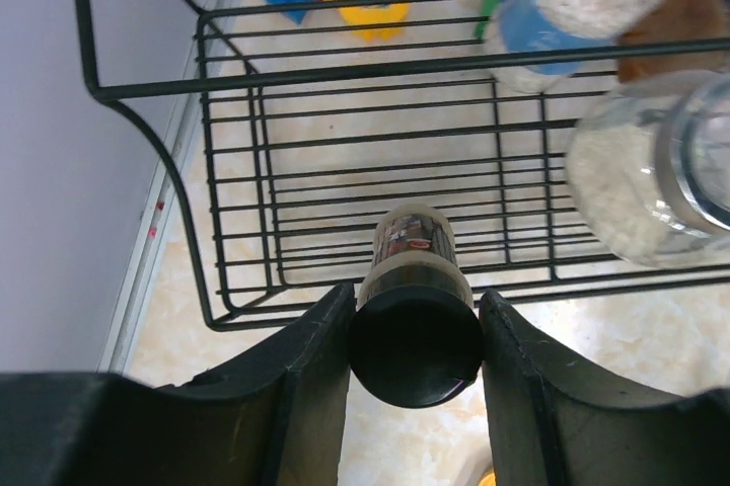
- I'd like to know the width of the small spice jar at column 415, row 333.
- 0.032 meters
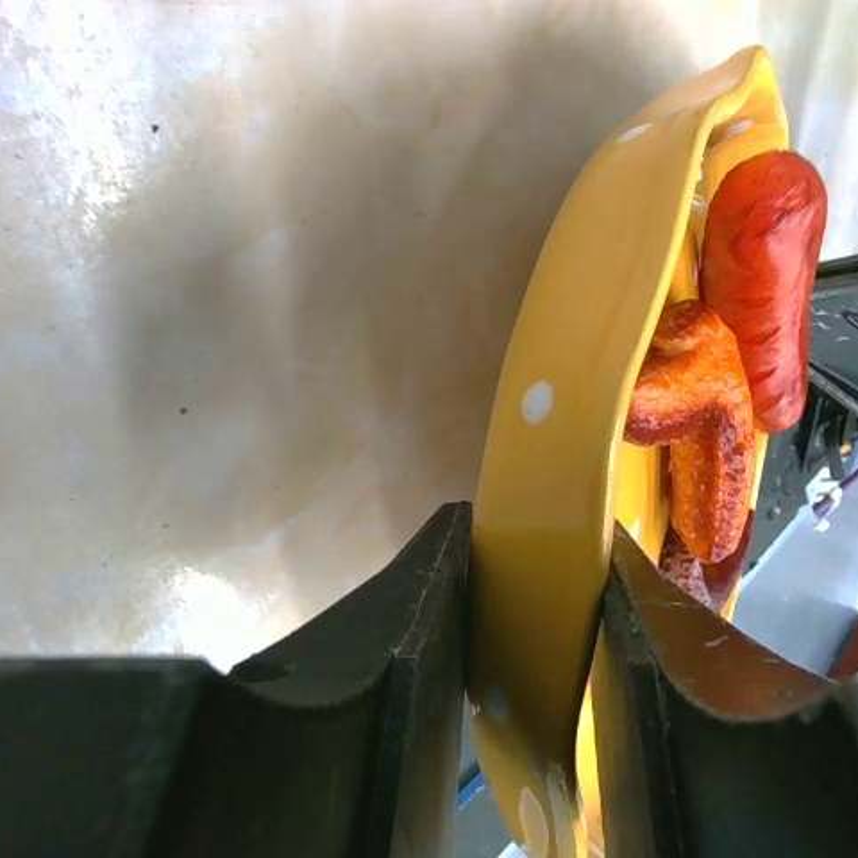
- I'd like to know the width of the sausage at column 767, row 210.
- 0.023 meters
